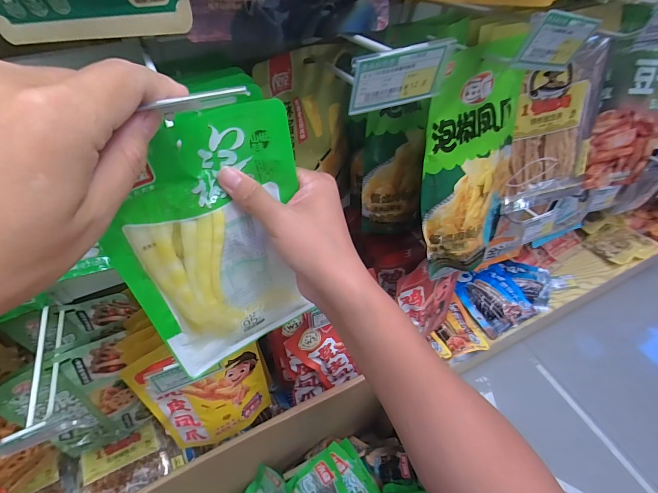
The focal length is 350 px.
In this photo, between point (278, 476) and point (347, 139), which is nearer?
point (347, 139)

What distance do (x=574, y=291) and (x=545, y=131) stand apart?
2.086 feet

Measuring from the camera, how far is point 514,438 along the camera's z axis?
265 mm

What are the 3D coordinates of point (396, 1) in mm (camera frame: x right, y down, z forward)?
(82, -299, 428)

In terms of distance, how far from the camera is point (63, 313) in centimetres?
48.1

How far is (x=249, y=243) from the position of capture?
0.956ft

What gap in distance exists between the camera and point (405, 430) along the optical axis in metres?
0.270

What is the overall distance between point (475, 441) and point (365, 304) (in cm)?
12.7

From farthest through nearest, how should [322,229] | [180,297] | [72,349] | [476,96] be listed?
1. [72,349]
2. [476,96]
3. [180,297]
4. [322,229]

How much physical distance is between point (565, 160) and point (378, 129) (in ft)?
1.031

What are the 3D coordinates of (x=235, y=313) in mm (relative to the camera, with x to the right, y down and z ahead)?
(-90, 64, 327)

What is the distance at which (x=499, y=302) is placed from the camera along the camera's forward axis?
33.50 inches

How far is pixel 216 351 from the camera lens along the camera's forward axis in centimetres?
34.9

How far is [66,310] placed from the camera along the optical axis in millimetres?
485

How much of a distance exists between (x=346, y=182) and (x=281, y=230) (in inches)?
12.91

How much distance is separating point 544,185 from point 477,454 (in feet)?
1.519

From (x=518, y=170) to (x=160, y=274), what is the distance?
0.509m

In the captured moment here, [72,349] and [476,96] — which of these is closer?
[476,96]

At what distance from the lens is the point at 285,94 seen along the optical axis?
1.271 ft

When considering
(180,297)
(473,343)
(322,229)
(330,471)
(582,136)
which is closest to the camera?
(322,229)

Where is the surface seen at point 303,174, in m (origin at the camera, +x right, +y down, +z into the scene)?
(-0.020, -0.056, 0.271)

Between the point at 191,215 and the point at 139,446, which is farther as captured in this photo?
the point at 139,446

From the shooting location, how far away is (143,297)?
279 millimetres
